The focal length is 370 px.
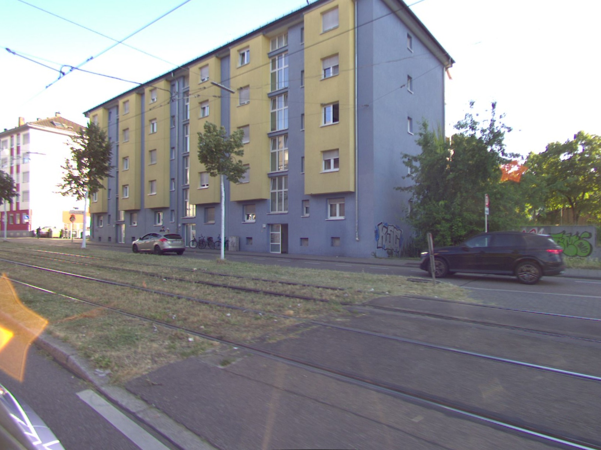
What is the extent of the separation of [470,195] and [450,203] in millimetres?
1047

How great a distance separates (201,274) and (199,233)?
2037cm

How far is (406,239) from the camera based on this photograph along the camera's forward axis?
24157 mm

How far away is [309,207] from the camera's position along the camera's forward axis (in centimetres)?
2383

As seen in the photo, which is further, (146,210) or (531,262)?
(146,210)

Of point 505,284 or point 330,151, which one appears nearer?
point 505,284

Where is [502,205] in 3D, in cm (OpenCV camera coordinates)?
(1008, -93, 1823)

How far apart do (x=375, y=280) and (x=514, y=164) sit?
1223cm

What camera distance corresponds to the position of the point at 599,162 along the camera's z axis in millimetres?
35228

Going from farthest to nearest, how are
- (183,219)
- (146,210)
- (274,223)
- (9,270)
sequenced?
(146,210) > (183,219) > (274,223) > (9,270)

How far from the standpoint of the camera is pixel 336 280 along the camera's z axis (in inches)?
426

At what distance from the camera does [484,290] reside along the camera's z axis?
9.74 metres

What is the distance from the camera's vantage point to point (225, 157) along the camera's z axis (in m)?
15.8

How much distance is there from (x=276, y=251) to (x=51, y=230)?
45.8 m

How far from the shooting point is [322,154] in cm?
2273

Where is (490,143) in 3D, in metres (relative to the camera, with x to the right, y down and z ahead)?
(9.37, -3.92, 18.09)

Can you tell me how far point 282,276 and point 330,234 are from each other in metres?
11.3

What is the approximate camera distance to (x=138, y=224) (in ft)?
125

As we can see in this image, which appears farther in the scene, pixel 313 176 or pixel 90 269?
pixel 313 176

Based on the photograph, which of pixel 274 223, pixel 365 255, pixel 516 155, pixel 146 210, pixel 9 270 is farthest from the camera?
pixel 146 210

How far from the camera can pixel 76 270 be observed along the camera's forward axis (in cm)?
1287

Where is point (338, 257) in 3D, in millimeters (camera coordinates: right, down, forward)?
(2239, 1846, 21692)

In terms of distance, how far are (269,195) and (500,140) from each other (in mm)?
14914
